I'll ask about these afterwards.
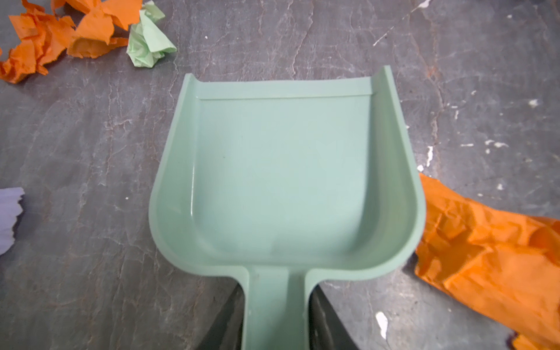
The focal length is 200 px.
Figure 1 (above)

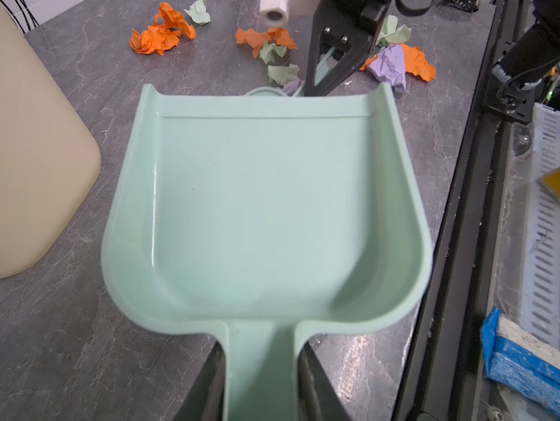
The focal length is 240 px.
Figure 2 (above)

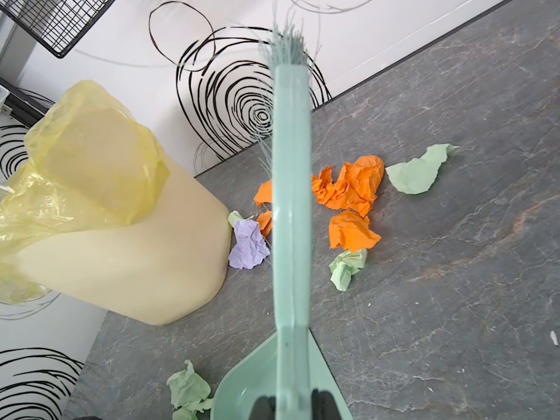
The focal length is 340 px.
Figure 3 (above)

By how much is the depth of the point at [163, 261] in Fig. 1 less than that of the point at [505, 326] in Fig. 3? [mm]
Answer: 118 mm
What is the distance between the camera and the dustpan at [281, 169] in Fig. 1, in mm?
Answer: 128 mm
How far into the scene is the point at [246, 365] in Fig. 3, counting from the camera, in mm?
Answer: 364 mm
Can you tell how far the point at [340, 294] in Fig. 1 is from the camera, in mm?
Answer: 111 mm
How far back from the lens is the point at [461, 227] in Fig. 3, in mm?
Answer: 303 mm
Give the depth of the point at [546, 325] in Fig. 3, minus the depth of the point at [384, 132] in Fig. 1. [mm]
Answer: 101 mm
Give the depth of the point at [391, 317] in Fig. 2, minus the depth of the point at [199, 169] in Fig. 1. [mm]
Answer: -46 mm
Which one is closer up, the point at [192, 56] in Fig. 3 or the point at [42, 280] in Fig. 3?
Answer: the point at [42, 280] in Fig. 3
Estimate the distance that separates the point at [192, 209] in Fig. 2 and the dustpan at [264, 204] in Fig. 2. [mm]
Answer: 40 mm
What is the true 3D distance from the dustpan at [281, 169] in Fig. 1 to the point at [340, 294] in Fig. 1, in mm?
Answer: 77 mm
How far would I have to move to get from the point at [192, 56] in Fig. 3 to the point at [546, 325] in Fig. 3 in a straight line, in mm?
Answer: 625 mm
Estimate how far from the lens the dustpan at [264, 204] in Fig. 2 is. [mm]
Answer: 130 mm
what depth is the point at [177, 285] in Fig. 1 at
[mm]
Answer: 120 mm
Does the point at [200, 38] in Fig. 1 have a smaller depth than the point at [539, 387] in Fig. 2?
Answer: yes
